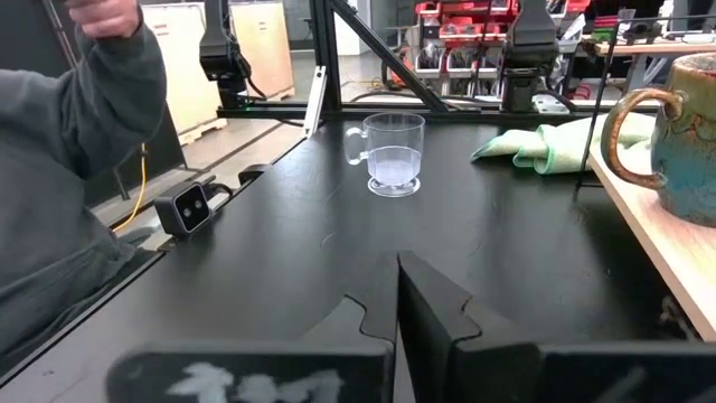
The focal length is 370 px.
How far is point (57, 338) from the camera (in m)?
0.278
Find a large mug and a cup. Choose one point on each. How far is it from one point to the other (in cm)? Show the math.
Large mug: pixel (682, 179), depth ≈ 26.2 cm
Cup: pixel (386, 143), depth ≈ 41.4 cm
Offset in the image plane ≈ 21.1 cm
Depth offset = 41.4 - 26.2 = 15.2 cm
Distance = sqrt(offset in the image plane^2 + depth offset^2) = sqrt(21.1^2 + 15.2^2) = 26.0 cm
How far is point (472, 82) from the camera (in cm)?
202.0
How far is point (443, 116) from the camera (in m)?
0.675
